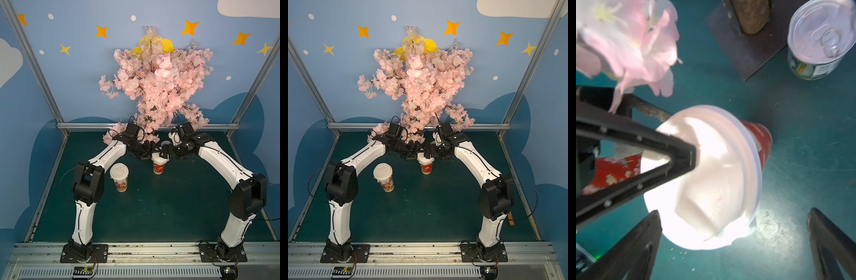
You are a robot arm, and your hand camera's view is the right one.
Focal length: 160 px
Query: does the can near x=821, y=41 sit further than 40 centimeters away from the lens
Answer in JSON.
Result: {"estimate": false}
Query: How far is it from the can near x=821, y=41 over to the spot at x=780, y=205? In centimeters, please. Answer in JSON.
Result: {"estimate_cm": 22.1}
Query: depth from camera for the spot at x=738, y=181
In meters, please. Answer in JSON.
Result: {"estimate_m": 0.096}
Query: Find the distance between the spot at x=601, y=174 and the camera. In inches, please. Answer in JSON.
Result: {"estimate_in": 9.3}
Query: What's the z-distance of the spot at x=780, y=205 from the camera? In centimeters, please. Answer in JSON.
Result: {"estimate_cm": 24.9}
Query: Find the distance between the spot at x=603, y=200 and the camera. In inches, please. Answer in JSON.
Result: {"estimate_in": 3.3}
